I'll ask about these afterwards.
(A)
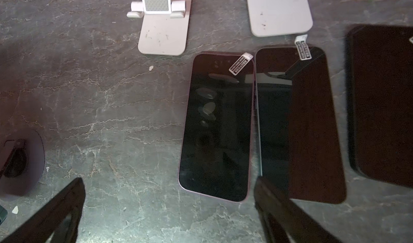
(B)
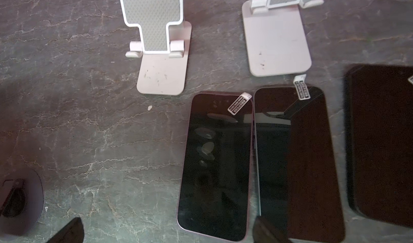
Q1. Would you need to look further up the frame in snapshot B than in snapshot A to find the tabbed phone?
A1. no

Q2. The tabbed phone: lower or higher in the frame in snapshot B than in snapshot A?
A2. lower

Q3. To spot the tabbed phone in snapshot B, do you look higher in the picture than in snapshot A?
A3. no

